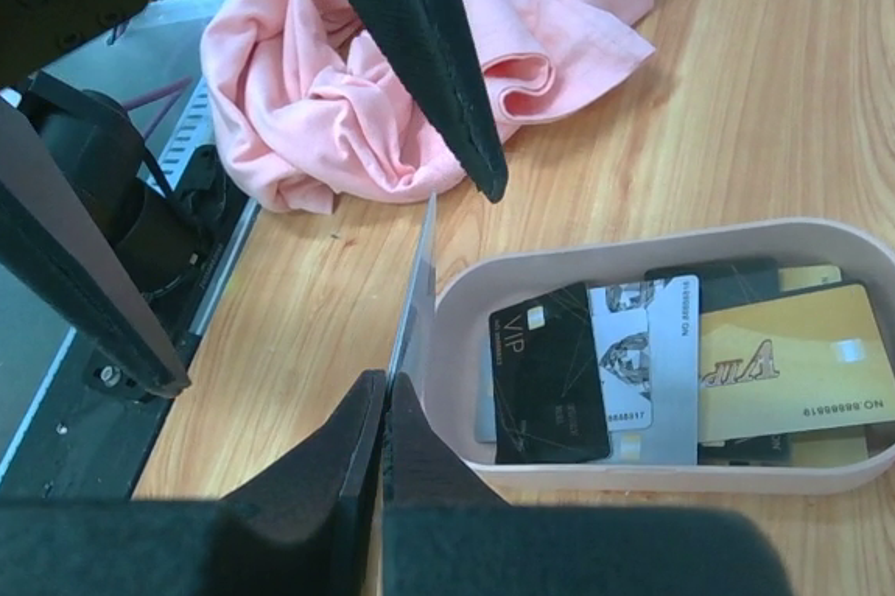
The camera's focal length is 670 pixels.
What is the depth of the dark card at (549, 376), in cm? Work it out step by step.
Real size ≈ 5.1 cm
Edges: (493, 385), (598, 370)
Size in pixels = √((598 - 493)² + (385 - 370)²) = 106 px
Depth = focal length × real size / size in pixels = 670 × 5.1 / 106 = 32.2 cm
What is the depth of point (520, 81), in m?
0.371
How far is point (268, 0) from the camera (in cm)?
45.5
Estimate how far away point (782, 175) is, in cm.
31.9
